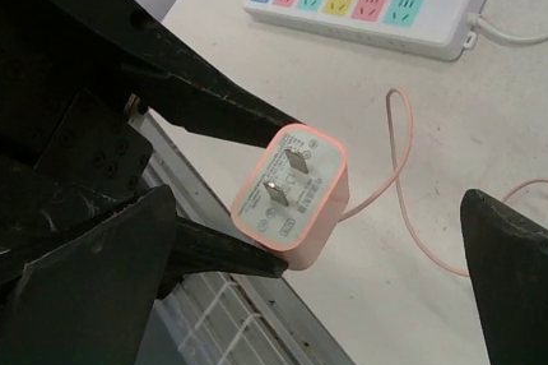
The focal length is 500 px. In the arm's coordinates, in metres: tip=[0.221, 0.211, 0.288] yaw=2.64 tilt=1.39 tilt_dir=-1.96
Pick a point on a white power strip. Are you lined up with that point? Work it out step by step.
White power strip: at (370, 5)
Spot straight below the gripper: (534, 313)
Error right in the picture: about -0.101 m
Error up in the picture: about 0.298 m
Picture right, in the arm's axes = (cos(yaw), sin(yaw)) = (cos(2.64), sin(2.64)) = (-0.877, 0.481)
Picture up, in the arm's axes = (-sin(yaw), cos(yaw)) = (-0.481, -0.877)
Move = error right * picture right + error up * picture up = -0.101 * (-0.877, 0.481) + 0.298 * (-0.481, -0.877) = (-0.055, -0.310) m
New position = tip + move = (0.221, 0.211) + (-0.055, -0.310) = (0.166, -0.099) m
Distance to move = sqrt((-0.055)^2 + (-0.310)^2) = 0.315 m
Lined up (within 0.02 m)? 0.315 >= 0.02, so no
